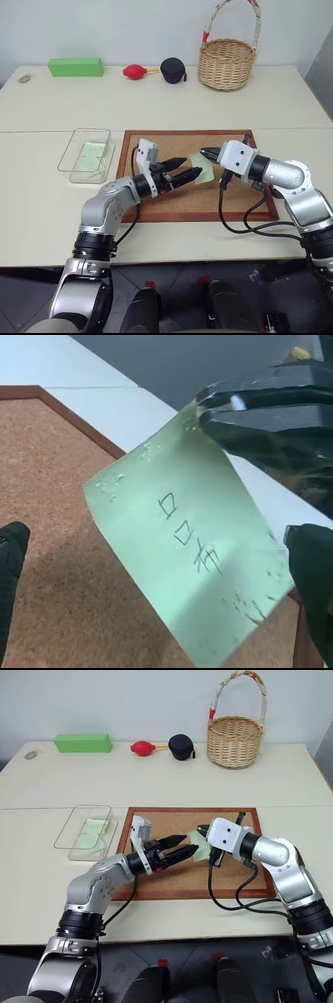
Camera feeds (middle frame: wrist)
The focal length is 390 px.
When the point at 31,545 and the point at 159,495 are compared by distance to the camera, the closer is the point at 159,495.
The depth of the green note at 188,552 is 4.7 inches.
The photo places the point at 270,542 at a depth of 4.9 inches.
The depth of the point at 0,476 is 8.0 inches.
In camera coordinates, the point at 236,441 has a depth of 4.3 inches.
Measured in 3D, the distance from the point at 31,545 to the green note at 188,552 is 3.5 inches.
